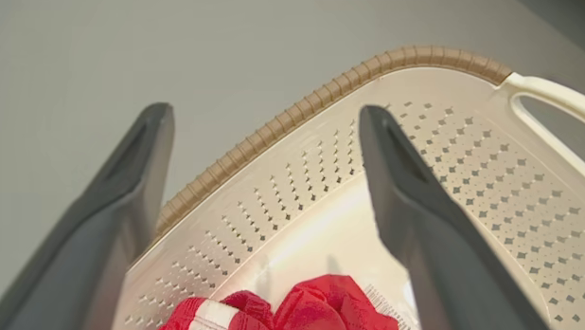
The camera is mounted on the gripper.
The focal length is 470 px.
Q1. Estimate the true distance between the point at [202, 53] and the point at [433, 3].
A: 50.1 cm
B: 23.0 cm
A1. B: 23.0 cm

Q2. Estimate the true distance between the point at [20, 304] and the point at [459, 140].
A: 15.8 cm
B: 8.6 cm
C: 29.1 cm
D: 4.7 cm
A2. C: 29.1 cm

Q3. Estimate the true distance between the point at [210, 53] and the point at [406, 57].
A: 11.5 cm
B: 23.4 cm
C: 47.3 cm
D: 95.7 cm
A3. B: 23.4 cm

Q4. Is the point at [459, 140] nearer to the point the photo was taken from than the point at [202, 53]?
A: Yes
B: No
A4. A: Yes

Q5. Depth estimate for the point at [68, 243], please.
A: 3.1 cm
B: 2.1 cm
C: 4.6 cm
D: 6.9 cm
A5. D: 6.9 cm

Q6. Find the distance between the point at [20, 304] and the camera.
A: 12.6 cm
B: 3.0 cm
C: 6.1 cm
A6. C: 6.1 cm

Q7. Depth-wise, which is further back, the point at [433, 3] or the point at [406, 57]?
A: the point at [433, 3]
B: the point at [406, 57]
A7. A: the point at [433, 3]

